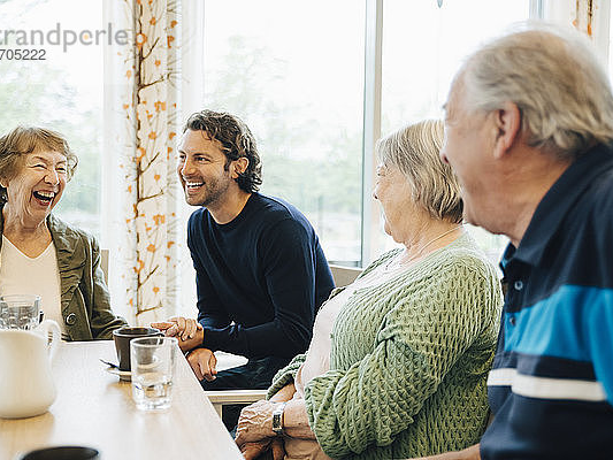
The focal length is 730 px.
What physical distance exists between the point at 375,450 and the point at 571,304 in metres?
0.73

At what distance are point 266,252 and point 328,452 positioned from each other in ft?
2.83

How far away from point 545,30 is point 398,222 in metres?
0.72

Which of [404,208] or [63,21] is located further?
[63,21]

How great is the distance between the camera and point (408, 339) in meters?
1.38

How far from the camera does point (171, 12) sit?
10.3ft

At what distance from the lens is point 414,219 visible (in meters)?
1.63

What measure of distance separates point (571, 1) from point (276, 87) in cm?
159

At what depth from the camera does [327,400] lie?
4.86 ft

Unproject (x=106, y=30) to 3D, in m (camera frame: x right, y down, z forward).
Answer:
(-0.86, -0.85, 3.13)

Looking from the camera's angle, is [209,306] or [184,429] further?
[209,306]

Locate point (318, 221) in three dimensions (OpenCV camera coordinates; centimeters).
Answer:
(6, -4, 354)

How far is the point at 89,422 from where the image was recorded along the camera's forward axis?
1.24 m

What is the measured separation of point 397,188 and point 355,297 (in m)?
0.26

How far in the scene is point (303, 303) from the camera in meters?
2.22

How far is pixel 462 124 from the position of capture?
1.04 meters

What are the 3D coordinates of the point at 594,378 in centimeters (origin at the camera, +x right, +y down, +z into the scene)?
(34, 18, 87)

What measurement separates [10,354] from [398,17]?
9.17 ft

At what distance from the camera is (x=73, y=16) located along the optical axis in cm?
316

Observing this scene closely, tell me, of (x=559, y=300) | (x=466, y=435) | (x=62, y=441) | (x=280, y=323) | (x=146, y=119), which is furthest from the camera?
(x=146, y=119)

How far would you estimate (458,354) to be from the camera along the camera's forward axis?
1.40 metres

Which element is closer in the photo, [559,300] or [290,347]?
[559,300]

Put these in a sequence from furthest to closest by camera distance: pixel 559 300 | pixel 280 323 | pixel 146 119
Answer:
pixel 146 119 > pixel 280 323 > pixel 559 300
